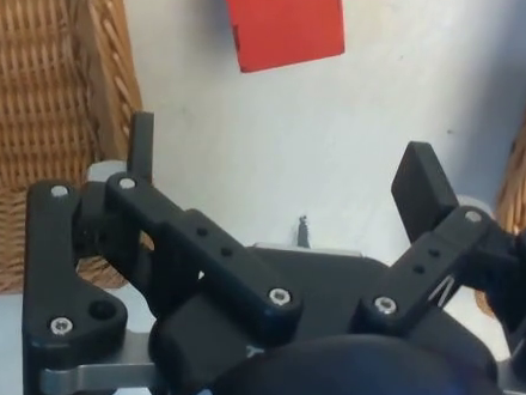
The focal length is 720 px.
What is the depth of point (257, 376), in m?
0.117
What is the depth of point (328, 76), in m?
0.388
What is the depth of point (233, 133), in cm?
41.4
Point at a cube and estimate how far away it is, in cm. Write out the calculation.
Pixel: (283, 5)
Edge pixels: (229, 8), (341, 0)
Apparent span = √((341 - 229)² + (8 - 0)²) = 112 px
True span ≈ 4.7 cm
Depth = focal length × true span / apparent span = 720 × 4.7 / 112 = 30.2 cm
